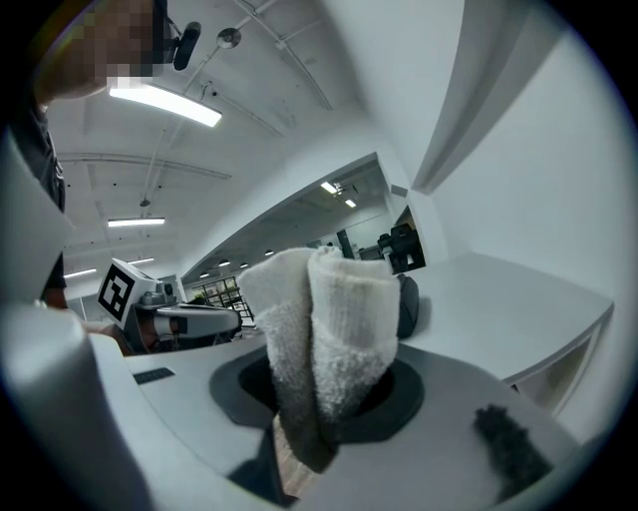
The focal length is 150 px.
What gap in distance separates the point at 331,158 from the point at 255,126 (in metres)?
1.444

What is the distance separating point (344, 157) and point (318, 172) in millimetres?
432

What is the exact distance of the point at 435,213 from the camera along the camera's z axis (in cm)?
139.0

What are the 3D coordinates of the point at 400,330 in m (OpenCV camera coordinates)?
(0.232, 0.218, 0.386)

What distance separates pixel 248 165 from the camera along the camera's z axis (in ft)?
8.593

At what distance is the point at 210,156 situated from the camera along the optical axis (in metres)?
2.113

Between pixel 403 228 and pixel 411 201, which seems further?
pixel 403 228

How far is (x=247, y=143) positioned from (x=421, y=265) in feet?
12.366

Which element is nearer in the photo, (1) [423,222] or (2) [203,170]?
(1) [423,222]

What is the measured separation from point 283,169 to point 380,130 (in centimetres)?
160.8

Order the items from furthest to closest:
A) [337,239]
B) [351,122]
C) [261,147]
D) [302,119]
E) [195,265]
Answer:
[337,239], [195,265], [261,147], [302,119], [351,122]

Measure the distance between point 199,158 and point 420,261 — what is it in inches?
170.19

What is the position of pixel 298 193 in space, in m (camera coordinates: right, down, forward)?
(-0.361, -1.024, 2.300)

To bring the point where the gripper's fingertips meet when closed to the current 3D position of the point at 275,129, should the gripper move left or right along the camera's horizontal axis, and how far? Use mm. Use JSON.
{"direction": "left", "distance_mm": 731}

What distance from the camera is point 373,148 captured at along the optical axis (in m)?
1.675

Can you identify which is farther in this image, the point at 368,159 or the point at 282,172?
the point at 282,172

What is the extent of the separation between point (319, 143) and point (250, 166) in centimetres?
153.0

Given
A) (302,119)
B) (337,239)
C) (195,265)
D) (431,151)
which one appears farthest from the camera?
(337,239)

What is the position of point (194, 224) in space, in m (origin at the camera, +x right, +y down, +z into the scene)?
(-3.971, -1.028, 3.870)

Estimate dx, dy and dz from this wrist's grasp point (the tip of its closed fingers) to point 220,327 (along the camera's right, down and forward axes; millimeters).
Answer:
(-117, 35, 50)

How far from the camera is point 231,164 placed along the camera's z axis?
2566mm

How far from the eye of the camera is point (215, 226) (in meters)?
3.358

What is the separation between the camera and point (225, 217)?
3.123 metres

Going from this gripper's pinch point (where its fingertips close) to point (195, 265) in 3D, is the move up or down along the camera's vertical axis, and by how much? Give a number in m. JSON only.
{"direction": "down", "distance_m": 0.267}

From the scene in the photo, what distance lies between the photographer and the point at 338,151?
6.157 ft

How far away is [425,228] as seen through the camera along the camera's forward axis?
58.09 inches

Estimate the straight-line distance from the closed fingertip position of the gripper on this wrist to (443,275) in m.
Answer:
0.905
